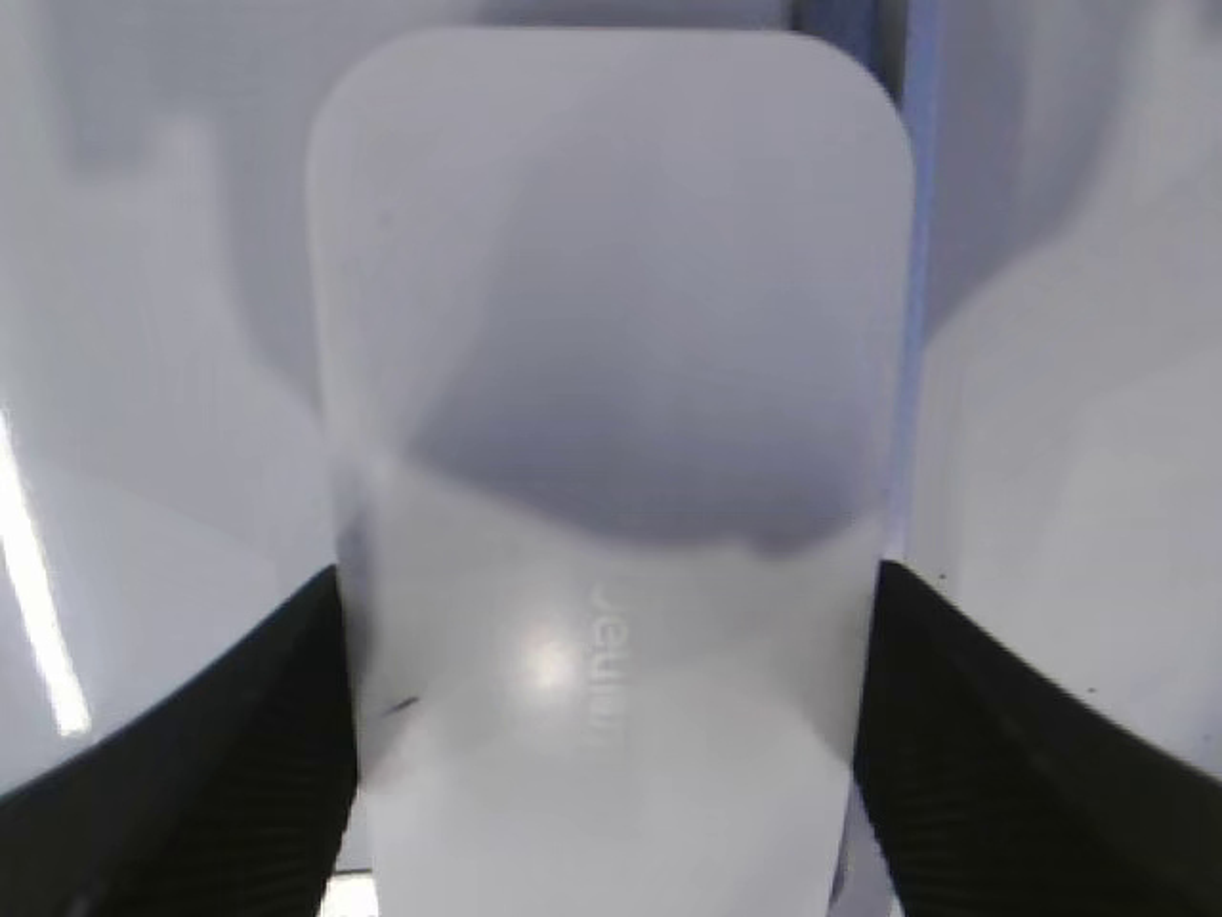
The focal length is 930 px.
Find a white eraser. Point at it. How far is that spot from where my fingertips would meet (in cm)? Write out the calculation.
Where the fingertips would meet: pixel (606, 619), depth: about 12.1 cm
White eraser: pixel (608, 383), depth: about 9.6 cm
Ahead = object depth - fingertip depth = 9.6 - 12.1 = -2.5 cm
Right of the fingertips: about 0.0 cm
Down from the fingertips: about -3.0 cm
Total distance = sqrt(ahead^2 + right^2 + down^2) = sqrt((-2.5)^2 + 0.0^2 + (-3.0)^2) = 3.9 cm
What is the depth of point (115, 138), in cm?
11.9
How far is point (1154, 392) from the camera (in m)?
0.14
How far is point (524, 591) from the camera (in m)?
0.10
